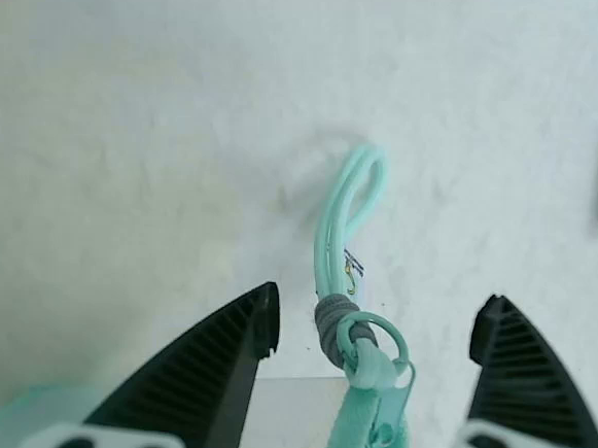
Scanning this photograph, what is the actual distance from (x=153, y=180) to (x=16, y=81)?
7.8 cm

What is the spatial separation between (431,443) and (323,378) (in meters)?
0.077

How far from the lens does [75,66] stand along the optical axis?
0.225 metres

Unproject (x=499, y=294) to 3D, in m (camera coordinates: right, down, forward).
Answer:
(0.108, 0.038, 0.249)

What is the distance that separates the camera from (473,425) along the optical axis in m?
0.082

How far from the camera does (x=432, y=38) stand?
22.4 cm

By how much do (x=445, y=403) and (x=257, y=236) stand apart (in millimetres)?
144

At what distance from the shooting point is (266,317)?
12.1cm

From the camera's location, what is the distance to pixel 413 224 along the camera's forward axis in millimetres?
241

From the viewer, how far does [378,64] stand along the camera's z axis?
226mm

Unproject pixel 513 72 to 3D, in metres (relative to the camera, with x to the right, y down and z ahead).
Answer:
(0.104, -0.074, 0.227)

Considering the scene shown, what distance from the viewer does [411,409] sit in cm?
26.4

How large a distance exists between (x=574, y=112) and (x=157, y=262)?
22.4 centimetres

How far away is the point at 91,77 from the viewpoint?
0.226 metres

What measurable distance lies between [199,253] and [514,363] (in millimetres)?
175

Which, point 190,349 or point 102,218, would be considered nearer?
point 190,349

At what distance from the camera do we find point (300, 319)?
0.251m

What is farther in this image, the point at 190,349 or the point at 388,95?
the point at 388,95

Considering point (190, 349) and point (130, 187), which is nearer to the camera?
point (190, 349)

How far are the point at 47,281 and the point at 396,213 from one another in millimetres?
185

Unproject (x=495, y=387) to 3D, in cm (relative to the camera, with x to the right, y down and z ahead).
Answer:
(4.0, 3.3, 9.3)
